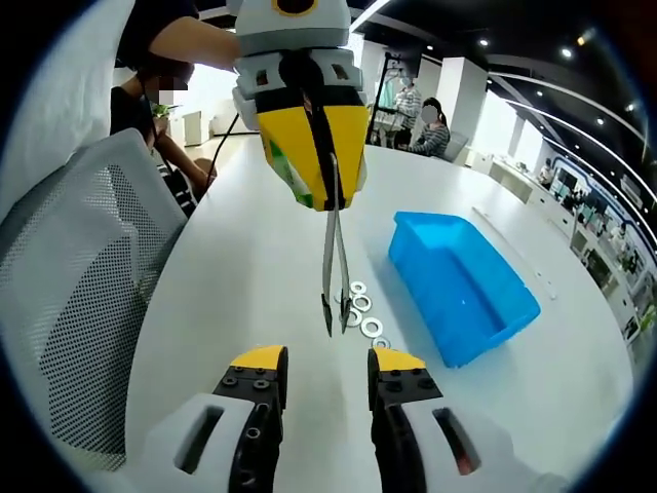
Is pixel (331, 155) more remote from the camera than pixel (474, 302)? Yes or no? no
Which one's further back, pixel (158, 349) or pixel (361, 241)? Answer in a sentence. In this photo, of pixel (158, 349) and pixel (361, 241), the more distant one is pixel (361, 241).
What's the z-distance of pixel (213, 251) from the camera? Tell me briefly. Pixel (213, 251) is at a depth of 21.5 cm.
How far does pixel (223, 351) lie from the point of view of this shot? Answer in a sentence. The distance from the camera to pixel (223, 351) comes out to 13.6 cm.
Does the gap between the lens and pixel (262, 236) exceed 40 cm? Yes or no? no
how far between pixel (262, 236) and pixel (213, 251)
Tell me briefly. Pixel (262, 236) and pixel (213, 251) are 6.1 cm apart.
